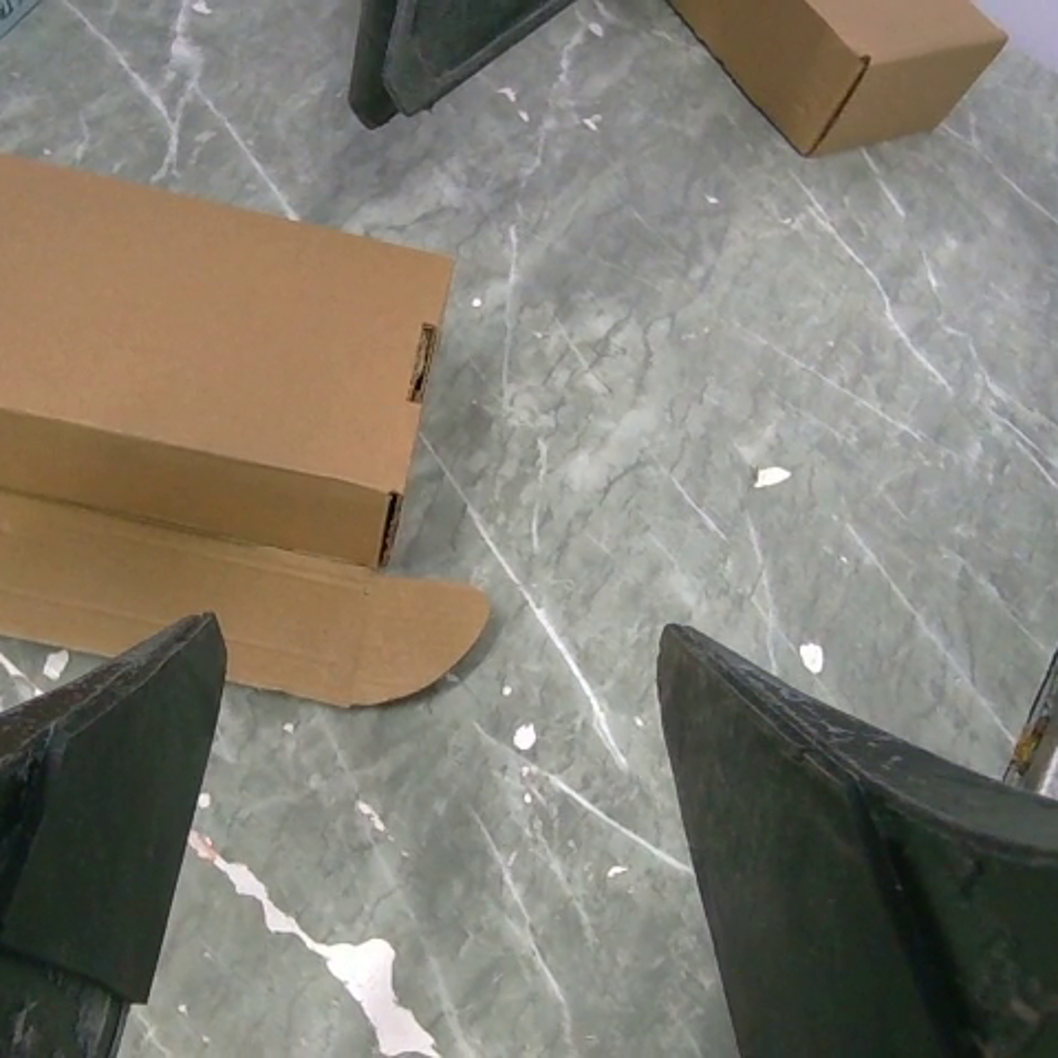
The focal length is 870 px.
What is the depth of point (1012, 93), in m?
0.473
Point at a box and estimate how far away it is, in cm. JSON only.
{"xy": [120, 408], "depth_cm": 23.5}
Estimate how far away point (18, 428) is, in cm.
23.8
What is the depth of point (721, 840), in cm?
11.2
